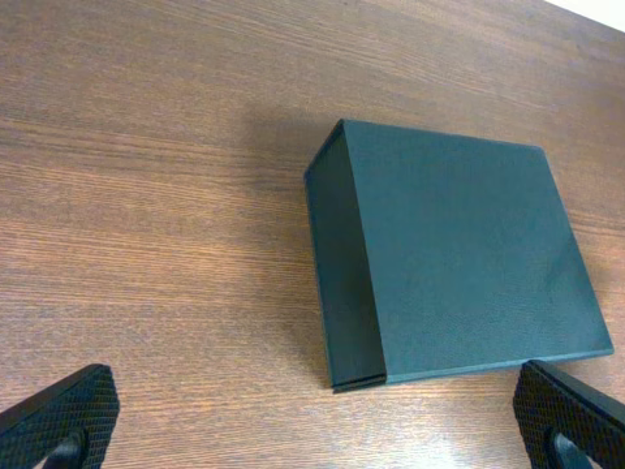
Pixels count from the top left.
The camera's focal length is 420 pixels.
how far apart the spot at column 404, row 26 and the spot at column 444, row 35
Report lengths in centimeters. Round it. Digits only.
6

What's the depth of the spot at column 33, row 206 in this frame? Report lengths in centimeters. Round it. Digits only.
28

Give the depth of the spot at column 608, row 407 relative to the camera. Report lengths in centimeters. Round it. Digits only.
7

